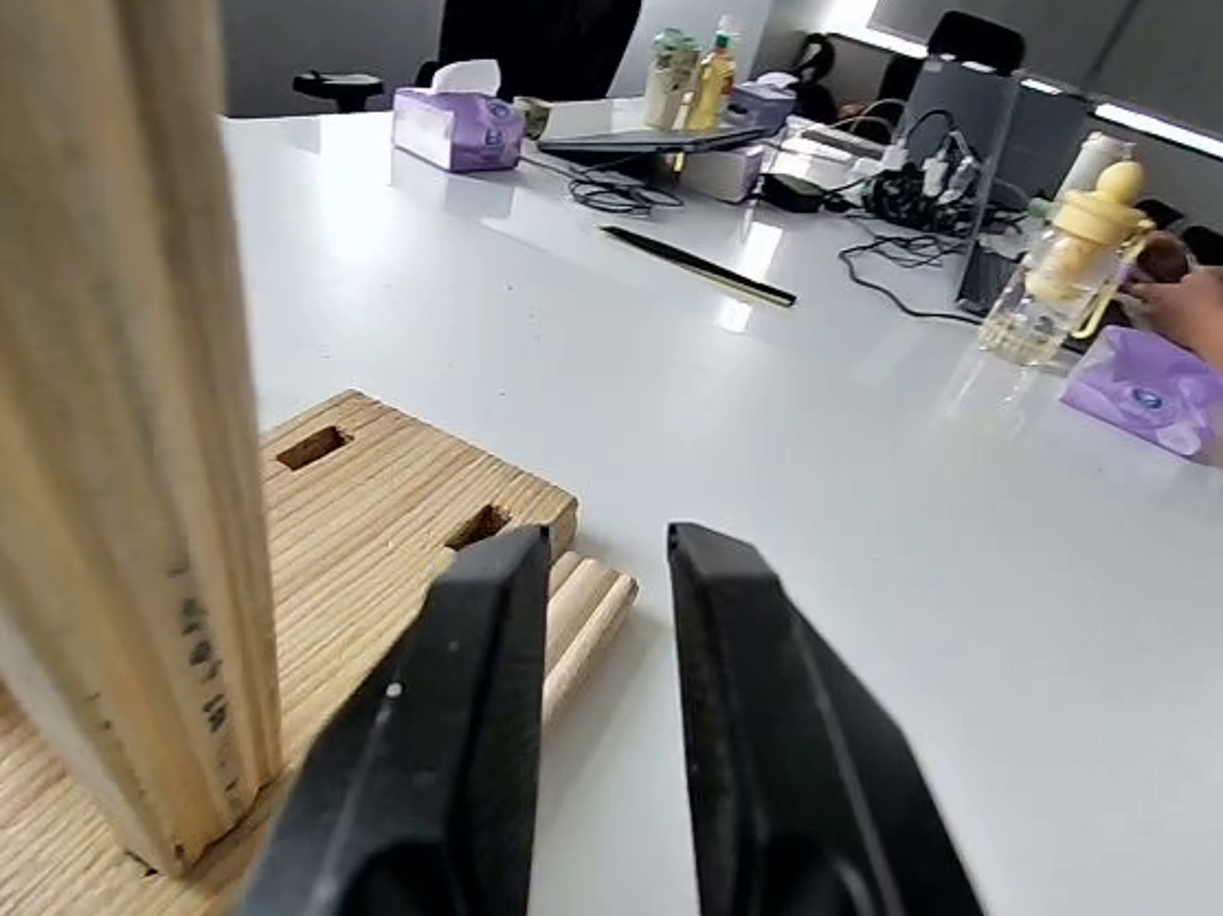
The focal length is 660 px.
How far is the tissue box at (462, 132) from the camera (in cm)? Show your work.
Real size ≈ 14.3 cm
Edge pixels: (394, 127), (523, 137)
Apparent size = √((523 − 394)² + (137 − 127)²) = 129 px
Depth = focal length × real size ÷ apparent size = 660 × 14.3 ÷ 129 = 73.2 cm
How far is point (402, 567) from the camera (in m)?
0.254
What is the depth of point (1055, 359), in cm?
68.5
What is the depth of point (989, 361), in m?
0.675
